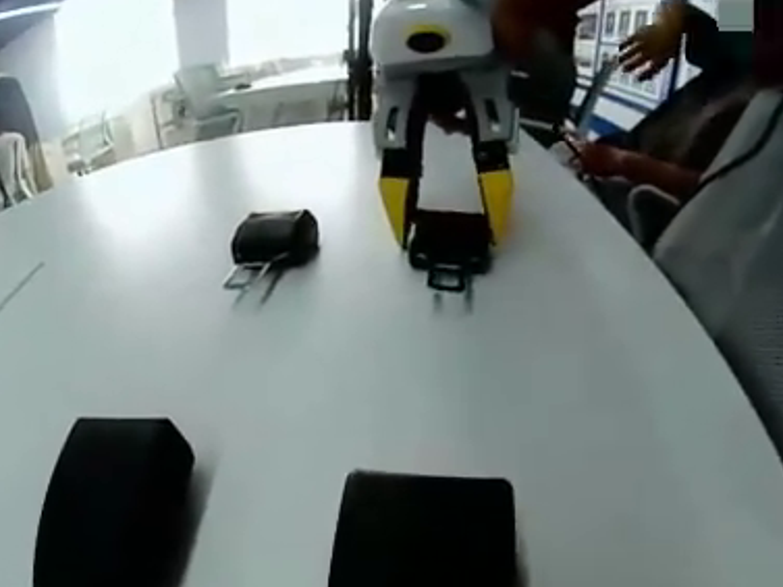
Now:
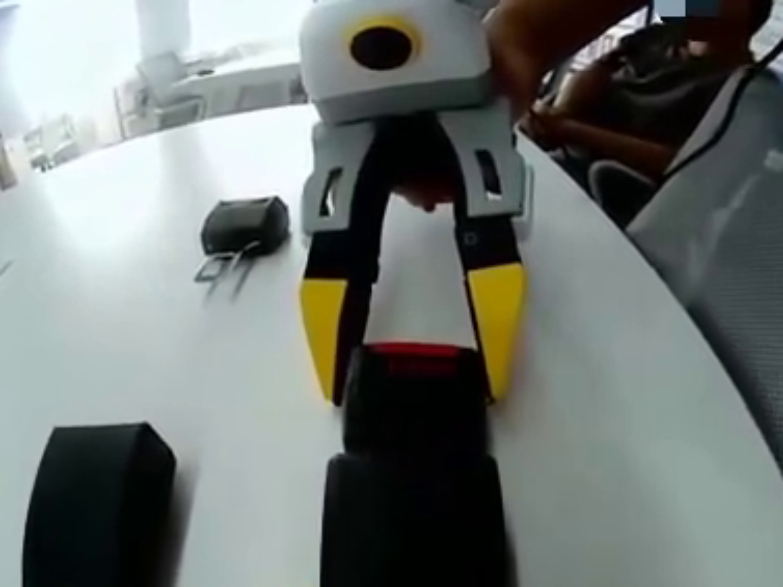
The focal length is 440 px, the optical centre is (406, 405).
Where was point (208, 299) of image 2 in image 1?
[237, 306]
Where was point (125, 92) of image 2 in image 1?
[163, 102]
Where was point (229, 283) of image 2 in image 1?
[258, 291]
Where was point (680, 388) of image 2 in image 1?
[700, 410]
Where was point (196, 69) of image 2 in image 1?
[233, 83]
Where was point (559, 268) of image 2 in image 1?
[584, 288]
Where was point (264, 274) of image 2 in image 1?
[292, 284]
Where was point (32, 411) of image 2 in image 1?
[57, 406]
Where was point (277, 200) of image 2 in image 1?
[306, 213]
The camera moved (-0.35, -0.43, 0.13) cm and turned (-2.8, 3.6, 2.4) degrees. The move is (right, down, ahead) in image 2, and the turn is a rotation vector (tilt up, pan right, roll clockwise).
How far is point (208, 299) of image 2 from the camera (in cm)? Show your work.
Same point in image 1: (237, 306)
Lens distortion: too large to triangulate
Depth ≈ 21.7 cm
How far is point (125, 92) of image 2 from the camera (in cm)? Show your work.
Same point in image 1: (163, 102)
Lens distortion: too large to triangulate
Depth ≈ 258.1 cm
